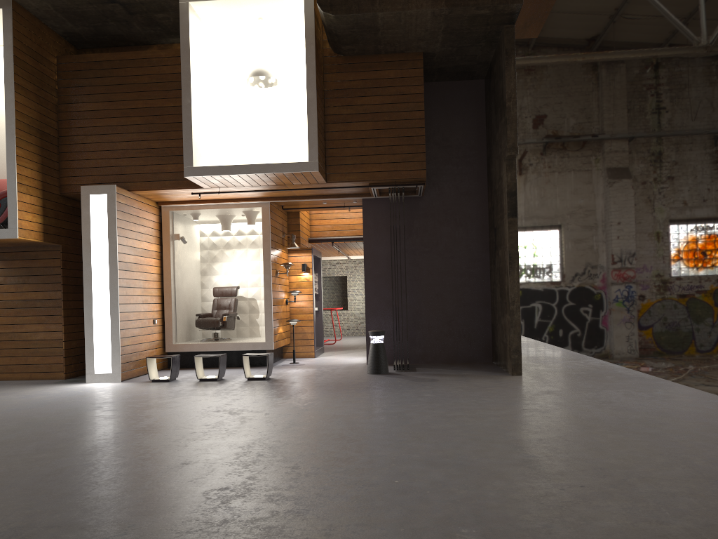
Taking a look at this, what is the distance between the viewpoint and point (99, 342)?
9.71m

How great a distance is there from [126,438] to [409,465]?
2.67 m

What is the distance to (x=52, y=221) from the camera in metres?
10.0

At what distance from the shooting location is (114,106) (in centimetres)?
1019

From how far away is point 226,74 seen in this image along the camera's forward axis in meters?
10.9

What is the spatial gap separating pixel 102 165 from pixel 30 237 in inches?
65.9

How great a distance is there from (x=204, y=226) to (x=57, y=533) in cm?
1037

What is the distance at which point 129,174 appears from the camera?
10.2 metres

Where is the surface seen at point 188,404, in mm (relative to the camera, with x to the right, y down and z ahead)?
(-2004, 1225, 7320)

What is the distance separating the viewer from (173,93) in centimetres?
1012

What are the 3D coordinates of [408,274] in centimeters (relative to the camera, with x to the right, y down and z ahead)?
(90, -48, 1125)

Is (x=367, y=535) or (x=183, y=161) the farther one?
(x=183, y=161)

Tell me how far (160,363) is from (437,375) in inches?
202

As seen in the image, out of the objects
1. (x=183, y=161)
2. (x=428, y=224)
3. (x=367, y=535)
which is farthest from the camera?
(x=428, y=224)

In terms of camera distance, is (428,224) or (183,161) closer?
(183,161)

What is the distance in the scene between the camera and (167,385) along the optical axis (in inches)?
359

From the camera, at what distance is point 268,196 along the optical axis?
11.1 m

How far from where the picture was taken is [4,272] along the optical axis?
407 inches

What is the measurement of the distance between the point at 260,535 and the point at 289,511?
1.19 ft

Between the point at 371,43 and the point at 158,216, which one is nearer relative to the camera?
the point at 371,43

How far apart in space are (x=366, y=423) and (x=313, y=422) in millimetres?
518

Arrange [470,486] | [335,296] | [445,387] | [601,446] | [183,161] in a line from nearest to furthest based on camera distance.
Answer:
[470,486] < [601,446] < [445,387] < [183,161] < [335,296]

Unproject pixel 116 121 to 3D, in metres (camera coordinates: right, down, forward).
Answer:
(-3.99, -2.94, 10.19)
